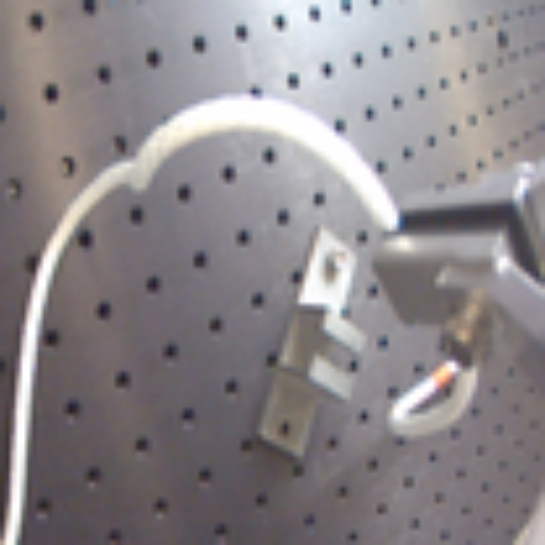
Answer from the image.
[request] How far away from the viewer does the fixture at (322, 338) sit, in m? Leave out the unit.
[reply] 0.264
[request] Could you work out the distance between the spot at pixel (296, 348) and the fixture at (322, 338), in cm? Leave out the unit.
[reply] 1.5
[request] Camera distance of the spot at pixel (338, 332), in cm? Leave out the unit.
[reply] 26.0
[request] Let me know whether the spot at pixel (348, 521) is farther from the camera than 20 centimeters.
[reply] Yes
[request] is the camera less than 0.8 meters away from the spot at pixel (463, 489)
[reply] Yes
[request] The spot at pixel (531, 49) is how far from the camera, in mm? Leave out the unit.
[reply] 412
